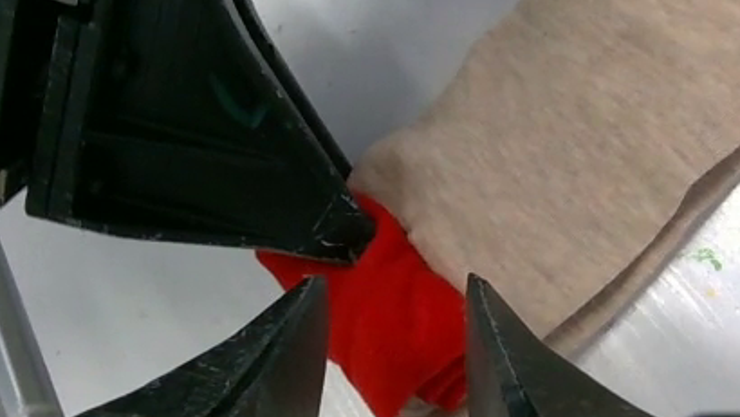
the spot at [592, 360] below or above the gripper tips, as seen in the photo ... below
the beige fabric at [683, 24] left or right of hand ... right
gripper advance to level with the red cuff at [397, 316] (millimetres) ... 16
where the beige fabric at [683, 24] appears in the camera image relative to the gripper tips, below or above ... above
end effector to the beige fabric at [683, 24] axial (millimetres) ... 77
